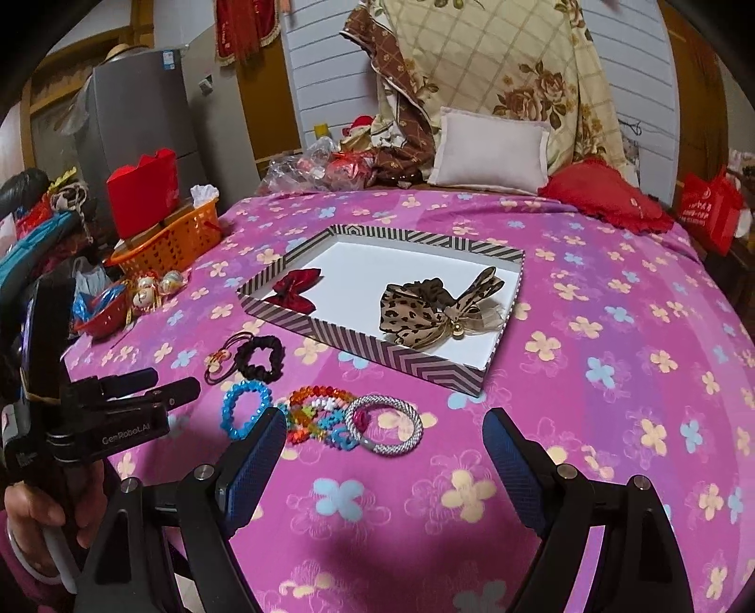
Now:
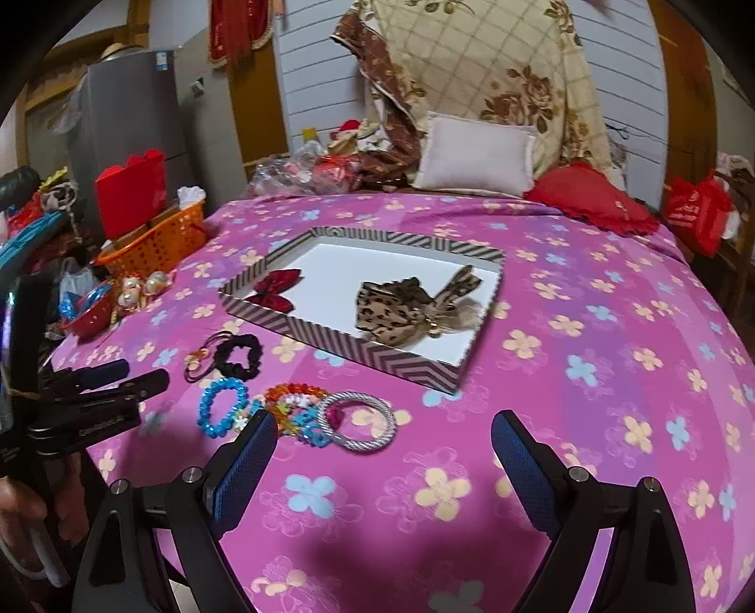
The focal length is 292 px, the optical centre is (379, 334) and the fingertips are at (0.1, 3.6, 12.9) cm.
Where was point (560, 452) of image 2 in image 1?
[580, 455]
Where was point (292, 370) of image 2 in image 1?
[316, 372]
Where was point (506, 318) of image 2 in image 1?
[527, 320]
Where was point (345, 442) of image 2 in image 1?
[372, 445]
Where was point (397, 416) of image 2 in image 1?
[423, 419]
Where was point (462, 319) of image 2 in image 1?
[485, 321]
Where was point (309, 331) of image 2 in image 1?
[333, 333]
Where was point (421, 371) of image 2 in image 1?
[446, 374]
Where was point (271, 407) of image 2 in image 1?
[296, 411]
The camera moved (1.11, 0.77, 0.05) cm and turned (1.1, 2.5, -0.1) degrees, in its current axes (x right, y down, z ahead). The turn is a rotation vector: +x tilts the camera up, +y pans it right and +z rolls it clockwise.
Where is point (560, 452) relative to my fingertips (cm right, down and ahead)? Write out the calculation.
Match in image 1: (580, 455)
Lens distortion: too large to triangulate
Estimated depth: about 18.1 cm
Right of the camera: about 14.0 cm
Down from the camera: about 9.2 cm
From the fingertips = (right, down, depth) - fingertips = (14.0, 9.2, 18.1) - (0.1, 3.6, 12.9) = (13.9, 5.6, 5.2) cm
Would closing now pinch that exact spot? no
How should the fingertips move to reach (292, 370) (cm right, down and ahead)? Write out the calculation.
Match in image 1: (316, 372)
Lens distortion: too large to triangulate
Estimated depth: about 28.2 cm
Right of the camera: about -8.7 cm
Down from the camera: about 3.6 cm
From the fingertips = (right, down, depth) - fingertips = (-8.7, 3.6, 28.2) - (0.1, 3.6, 12.9) = (-8.8, 0.0, 15.3) cm
Would closing now pinch that exact spot? no
